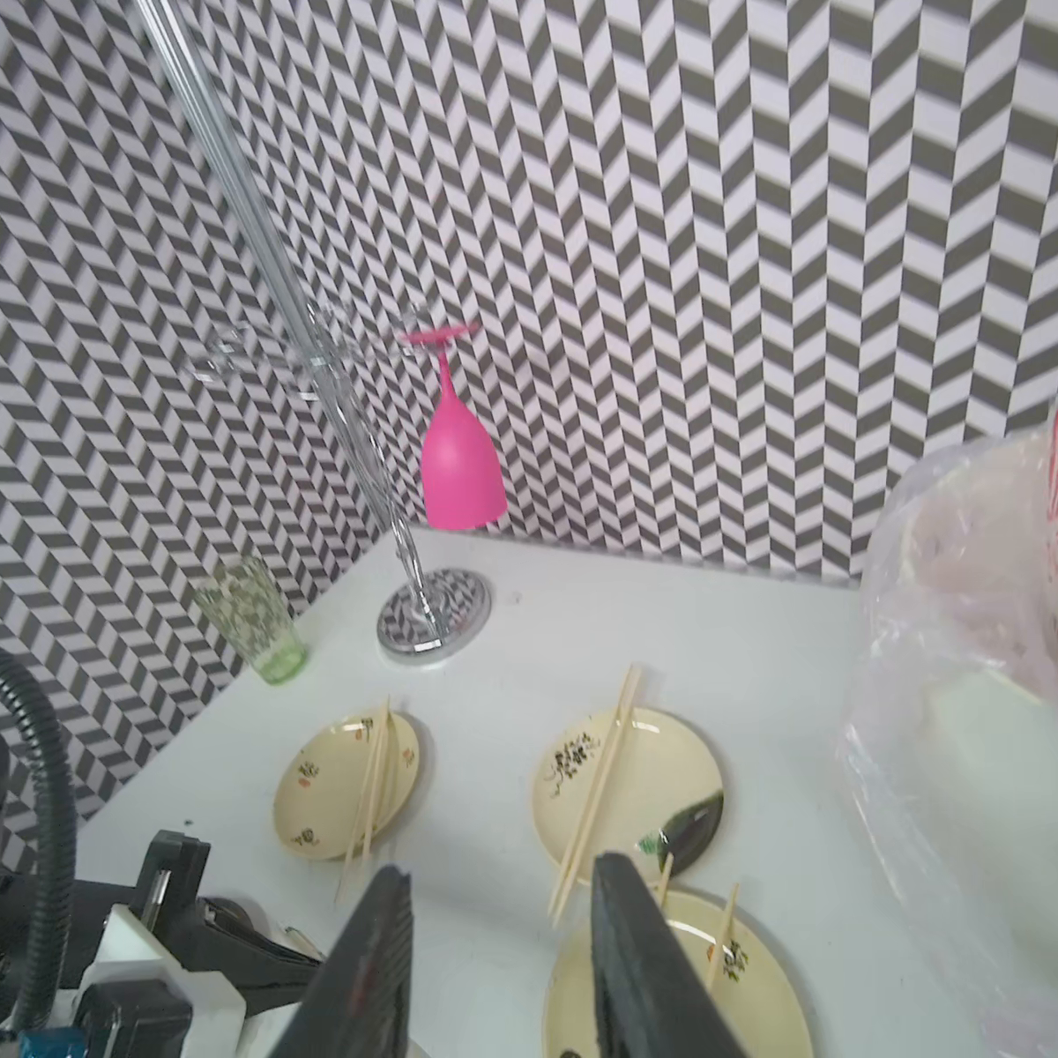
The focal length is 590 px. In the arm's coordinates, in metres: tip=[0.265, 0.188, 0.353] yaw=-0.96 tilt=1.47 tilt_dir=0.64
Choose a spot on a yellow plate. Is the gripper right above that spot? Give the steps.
Yellow plate: at (664, 777)
Where the gripper would land: below the image
Error right in the image ≈ 0.069 m
Error up in the image ≈ 0.261 m
Image right, in the arm's axes = (cos(yaw), sin(yaw)) = (cos(-0.96), sin(-0.96)) = (0.574, -0.819)
Image up, in the arm's axes = (-sin(yaw), cos(yaw)) = (0.819, 0.574)
Move = error right · image right + error up · image up = 0.069 · (0.574, -0.819) + 0.261 · (0.819, 0.574) = (0.253, 0.093) m
Goal = tip + move = (0.265, 0.188) + (0.253, 0.093) = (0.518, 0.281) m
Distance to move = √(0.253² + 0.093²) = 0.270 m
Lined up (within 0.02 m)? 0.270 ≥ 0.02, so no
